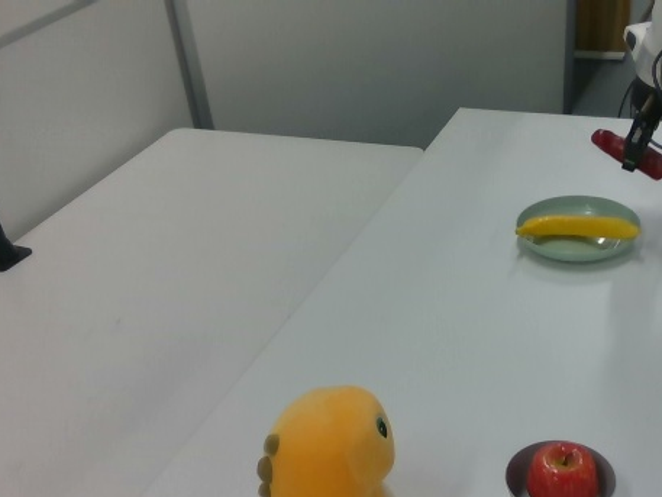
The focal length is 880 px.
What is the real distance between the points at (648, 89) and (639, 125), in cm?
6.4
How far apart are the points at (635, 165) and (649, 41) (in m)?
0.235
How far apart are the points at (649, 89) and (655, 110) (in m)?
0.036
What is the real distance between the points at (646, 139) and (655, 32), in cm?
19.4
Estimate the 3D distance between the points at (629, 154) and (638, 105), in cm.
8.6
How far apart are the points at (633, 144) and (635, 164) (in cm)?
8.7
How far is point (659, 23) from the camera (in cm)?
120.9
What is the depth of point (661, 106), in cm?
131.4
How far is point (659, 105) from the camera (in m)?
1.312
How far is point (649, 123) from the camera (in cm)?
134.3
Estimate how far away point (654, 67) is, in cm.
125.9
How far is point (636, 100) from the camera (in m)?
1.330
